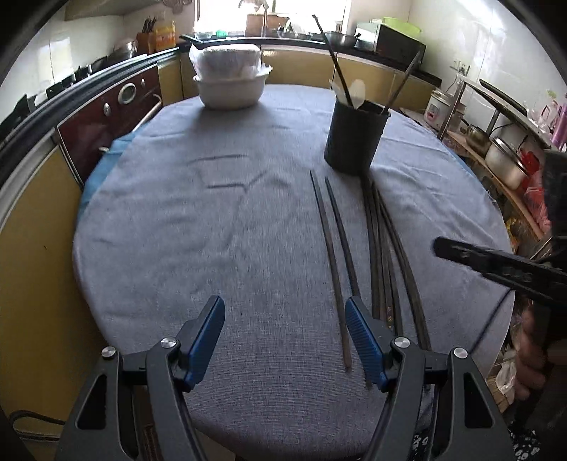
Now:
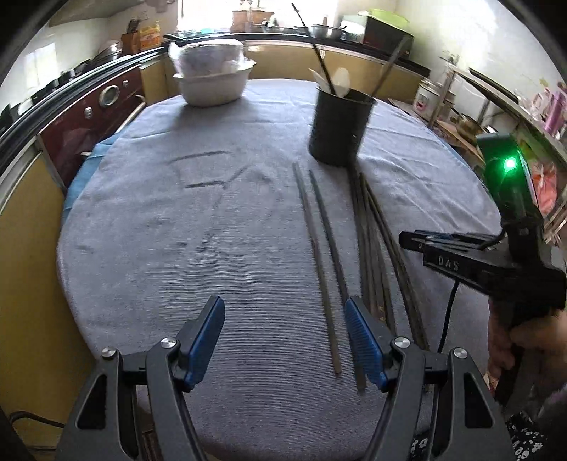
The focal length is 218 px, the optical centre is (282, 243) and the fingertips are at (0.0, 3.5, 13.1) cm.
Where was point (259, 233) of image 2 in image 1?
[278, 234]
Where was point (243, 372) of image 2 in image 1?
[260, 364]
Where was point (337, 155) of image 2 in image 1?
[352, 164]
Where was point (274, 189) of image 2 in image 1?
[292, 194]
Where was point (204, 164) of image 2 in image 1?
[224, 166]
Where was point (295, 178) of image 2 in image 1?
[312, 184]
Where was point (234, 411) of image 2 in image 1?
[249, 401]
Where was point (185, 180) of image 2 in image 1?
[206, 181]
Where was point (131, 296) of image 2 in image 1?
[151, 289]
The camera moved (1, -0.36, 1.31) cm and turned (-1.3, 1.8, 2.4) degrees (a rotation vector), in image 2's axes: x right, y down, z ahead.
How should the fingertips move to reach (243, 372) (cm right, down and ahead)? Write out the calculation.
In image 1: (260, 364)
Lens distortion: too large to triangulate
Estimated depth ≈ 13.6 cm
Right of the camera ≈ -2.8 cm
Down from the camera ≈ 9.3 cm
From the fingertips = (right, down, depth) − fingertips = (-2.8, 9.3, 13.6) − (0.0, 3.5, 13.1) = (-2.8, 5.8, 0.5) cm
Between the fingers? no
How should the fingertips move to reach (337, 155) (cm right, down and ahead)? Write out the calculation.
In image 1: (352, 164)
Lens distortion: small
Corrected for the turn = (352, 164) rotated by (1.3, -1.8, -2.4) degrees = (342, 156)
Disparity in x = 342 − 337 = 5 px, too small to triangulate
Estimated depth ≈ 27.0 cm
Right of the camera ≈ 7.4 cm
Down from the camera ≈ -11.8 cm
From the fingertips = (right, down, depth) − fingertips = (7.4, -11.8, 27.0) − (0.0, 3.5, 13.1) = (7.4, -15.3, 13.9) cm
Between the fingers? no
